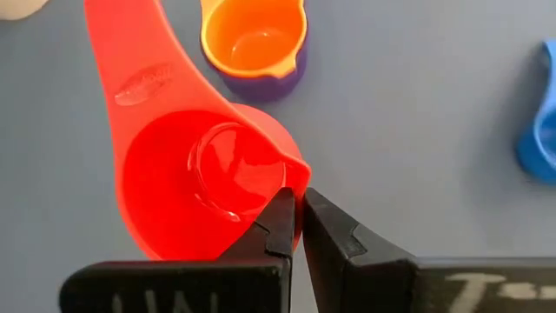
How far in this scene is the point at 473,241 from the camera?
0.634 ft

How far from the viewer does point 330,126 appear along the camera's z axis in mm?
228

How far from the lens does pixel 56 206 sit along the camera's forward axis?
0.798 ft

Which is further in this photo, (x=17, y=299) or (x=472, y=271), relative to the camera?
(x=17, y=299)

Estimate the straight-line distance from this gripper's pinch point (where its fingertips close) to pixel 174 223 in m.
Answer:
0.056

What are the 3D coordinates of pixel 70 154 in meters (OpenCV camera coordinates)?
(-0.188, -0.003, 0.255)

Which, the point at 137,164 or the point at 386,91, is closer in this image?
the point at 137,164

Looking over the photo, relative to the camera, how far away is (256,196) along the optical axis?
0.128m

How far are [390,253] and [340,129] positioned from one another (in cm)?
17.2

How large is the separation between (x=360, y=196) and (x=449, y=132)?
0.084 m

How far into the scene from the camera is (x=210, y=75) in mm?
255

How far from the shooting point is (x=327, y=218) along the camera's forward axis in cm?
7.9

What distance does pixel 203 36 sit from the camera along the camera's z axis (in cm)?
19.5

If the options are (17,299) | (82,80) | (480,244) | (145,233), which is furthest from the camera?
(82,80)

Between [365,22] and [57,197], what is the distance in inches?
12.25

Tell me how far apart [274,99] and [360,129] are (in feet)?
0.240

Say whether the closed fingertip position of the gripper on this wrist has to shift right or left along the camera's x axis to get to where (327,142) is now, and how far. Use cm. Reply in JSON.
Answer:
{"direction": "right", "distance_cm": 2.9}

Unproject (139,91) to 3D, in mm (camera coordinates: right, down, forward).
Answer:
(-51, -24, 103)

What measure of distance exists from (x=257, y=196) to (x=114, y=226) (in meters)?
0.167

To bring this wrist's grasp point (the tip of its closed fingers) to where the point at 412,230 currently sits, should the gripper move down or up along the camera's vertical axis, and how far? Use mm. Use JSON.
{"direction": "down", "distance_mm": 33}

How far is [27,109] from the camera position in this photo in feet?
0.901

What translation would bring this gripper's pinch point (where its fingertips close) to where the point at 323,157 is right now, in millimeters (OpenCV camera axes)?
(26, -19, 113)

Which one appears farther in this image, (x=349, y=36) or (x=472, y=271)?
(x=349, y=36)

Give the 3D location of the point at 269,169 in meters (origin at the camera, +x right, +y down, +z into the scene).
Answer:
(-0.003, 0.005, 0.125)

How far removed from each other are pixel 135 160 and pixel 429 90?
0.217 metres

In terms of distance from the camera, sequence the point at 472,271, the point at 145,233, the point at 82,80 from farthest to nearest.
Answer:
1. the point at 82,80
2. the point at 145,233
3. the point at 472,271

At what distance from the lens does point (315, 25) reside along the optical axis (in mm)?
254
